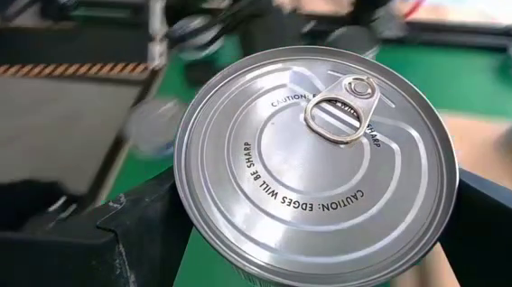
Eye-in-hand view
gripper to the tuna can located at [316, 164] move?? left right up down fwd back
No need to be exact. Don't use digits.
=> Left zero centimetres, up two centimetres and back two centimetres.
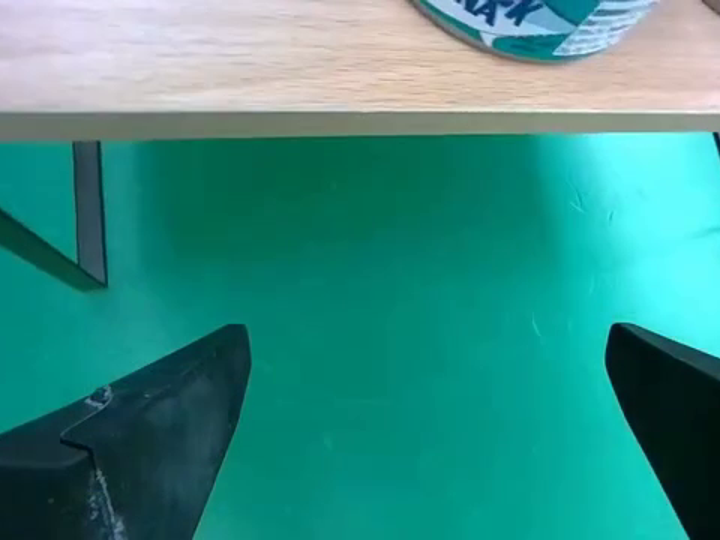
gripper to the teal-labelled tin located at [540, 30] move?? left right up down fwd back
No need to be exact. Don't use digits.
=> Right two centimetres, up seven centimetres and forward two centimetres.
